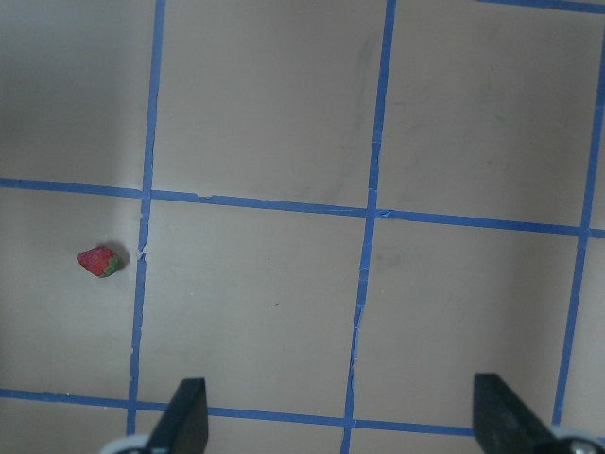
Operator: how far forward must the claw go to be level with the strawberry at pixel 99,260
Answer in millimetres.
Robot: 288mm.
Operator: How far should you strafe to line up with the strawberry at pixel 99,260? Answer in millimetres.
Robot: Left by 224mm.
